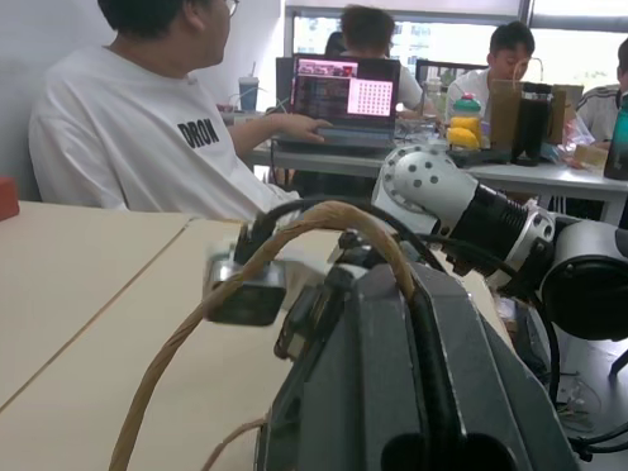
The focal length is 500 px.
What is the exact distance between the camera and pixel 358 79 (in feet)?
3.556

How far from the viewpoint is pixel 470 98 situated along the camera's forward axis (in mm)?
1191

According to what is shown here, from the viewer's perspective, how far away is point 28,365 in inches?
15.94

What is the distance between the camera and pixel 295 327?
228mm

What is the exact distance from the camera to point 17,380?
0.386m

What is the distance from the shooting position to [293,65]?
3.710 feet

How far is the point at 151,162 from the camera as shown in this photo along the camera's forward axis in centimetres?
90.6

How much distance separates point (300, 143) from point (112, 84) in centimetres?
40.4

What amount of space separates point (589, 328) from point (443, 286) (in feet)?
0.981

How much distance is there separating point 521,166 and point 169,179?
751 millimetres

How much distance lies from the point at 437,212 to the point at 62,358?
0.320 meters

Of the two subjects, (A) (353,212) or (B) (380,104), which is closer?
(A) (353,212)

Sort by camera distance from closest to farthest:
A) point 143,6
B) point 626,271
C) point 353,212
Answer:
point 353,212
point 626,271
point 143,6

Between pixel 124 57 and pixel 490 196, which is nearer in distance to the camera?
pixel 490 196

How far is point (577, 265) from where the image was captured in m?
0.314

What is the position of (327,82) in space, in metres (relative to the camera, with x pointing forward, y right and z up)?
(1.089, 0.029, 0.331)

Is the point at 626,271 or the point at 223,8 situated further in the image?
the point at 223,8

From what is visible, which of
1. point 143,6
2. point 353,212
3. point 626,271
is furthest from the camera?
point 143,6

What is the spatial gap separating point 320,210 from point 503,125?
1.129 metres

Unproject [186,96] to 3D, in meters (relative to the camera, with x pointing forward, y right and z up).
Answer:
(0.962, -0.239, 0.262)

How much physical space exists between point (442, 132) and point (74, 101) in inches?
33.03

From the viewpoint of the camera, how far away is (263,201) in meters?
1.027

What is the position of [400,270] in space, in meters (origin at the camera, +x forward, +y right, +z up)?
(0.083, 0.014, -0.006)
